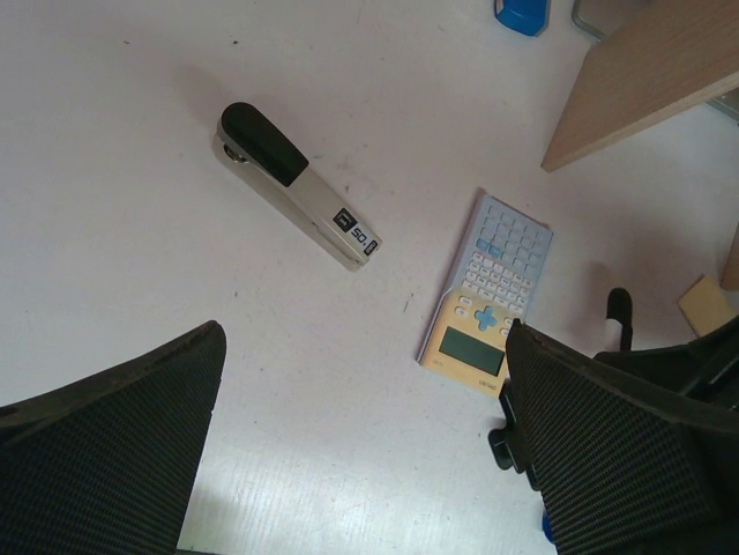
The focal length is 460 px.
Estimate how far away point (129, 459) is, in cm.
8.9
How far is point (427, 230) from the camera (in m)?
0.396
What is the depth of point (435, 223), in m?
0.398
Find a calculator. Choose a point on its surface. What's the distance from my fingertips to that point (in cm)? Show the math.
Where the fingertips would meet: at (364, 331), depth ≈ 14.9 cm
Calculator: at (497, 271), depth ≈ 39.4 cm
Ahead = object depth - fingertip depth = 39.4 - 14.9 = 24.5 cm
Right of the fingertips ≈ 11.2 cm
Down from the fingertips ≈ -2.3 cm
Total distance = sqrt(ahead^2 + right^2 + down^2) = sqrt(24.5^2 + 11.2^2 + (-2.3)^2) = 27.0 cm
